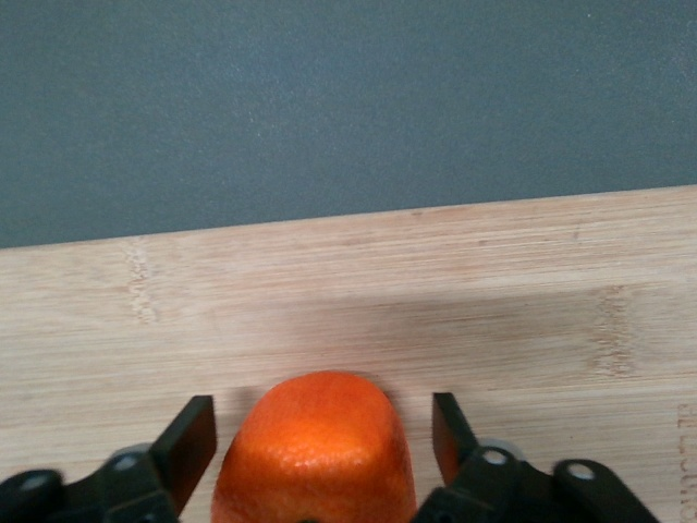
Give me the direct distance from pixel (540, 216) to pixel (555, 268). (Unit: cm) Straight line: 2.1 centimeters.
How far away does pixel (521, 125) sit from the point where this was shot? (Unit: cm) About 16.9 centimeters from the camera.
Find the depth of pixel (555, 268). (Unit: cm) Around 16.2 centimeters.
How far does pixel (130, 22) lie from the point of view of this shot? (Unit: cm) 16.8 centimeters from the camera.
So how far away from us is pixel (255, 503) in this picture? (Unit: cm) Somewhere near 11.7 centimeters.
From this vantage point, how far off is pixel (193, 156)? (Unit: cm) It's about 17.4 centimeters away.
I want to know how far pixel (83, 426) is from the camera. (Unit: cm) Maybe 17.6 centimeters.
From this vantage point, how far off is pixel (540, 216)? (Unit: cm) The depth is 16.1 centimeters.
